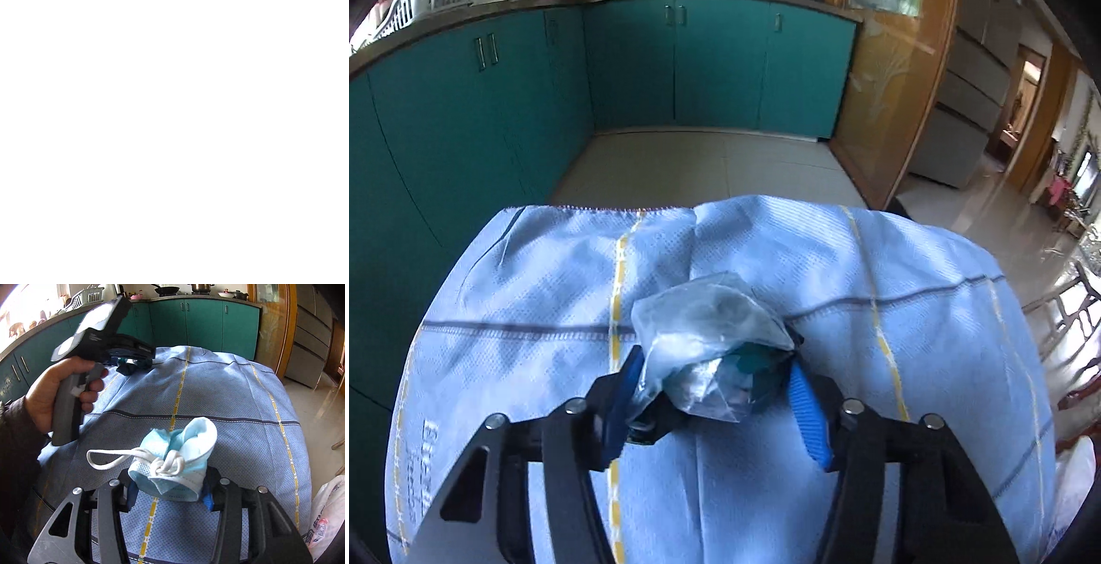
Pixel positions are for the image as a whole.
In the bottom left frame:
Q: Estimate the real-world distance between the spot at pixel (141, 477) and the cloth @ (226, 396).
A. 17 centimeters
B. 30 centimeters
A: A
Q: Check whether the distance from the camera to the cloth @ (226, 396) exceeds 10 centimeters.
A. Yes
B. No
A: A
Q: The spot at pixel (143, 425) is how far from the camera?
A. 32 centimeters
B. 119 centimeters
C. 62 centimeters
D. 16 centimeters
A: D
